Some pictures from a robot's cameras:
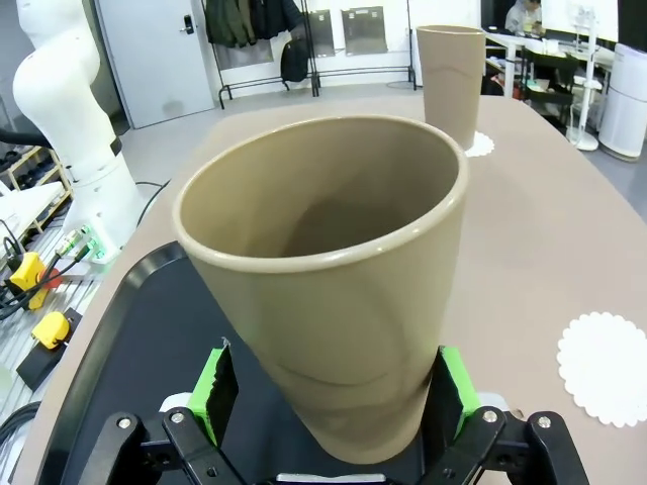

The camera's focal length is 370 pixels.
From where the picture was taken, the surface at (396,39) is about 3284 mm away.
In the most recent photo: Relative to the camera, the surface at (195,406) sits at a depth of 98 mm.
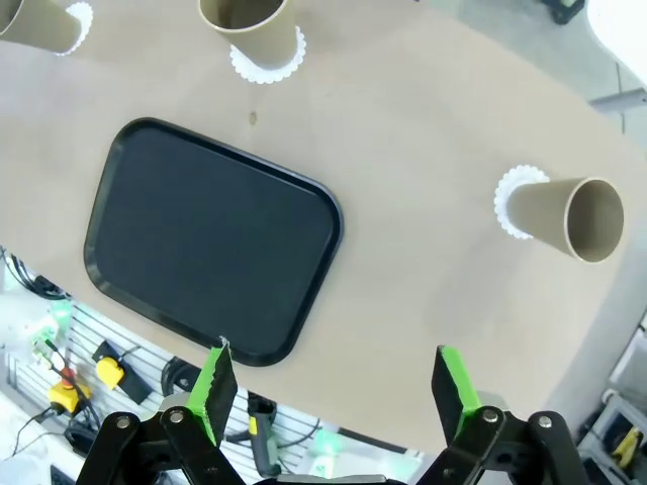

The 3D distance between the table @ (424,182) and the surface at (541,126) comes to 193 mm.
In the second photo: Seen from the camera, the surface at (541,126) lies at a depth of 419 mm.
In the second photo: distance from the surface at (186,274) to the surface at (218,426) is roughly 395 mm
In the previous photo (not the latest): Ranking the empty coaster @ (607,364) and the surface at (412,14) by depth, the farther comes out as the surface at (412,14).
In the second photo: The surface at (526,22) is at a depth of 1129 mm.
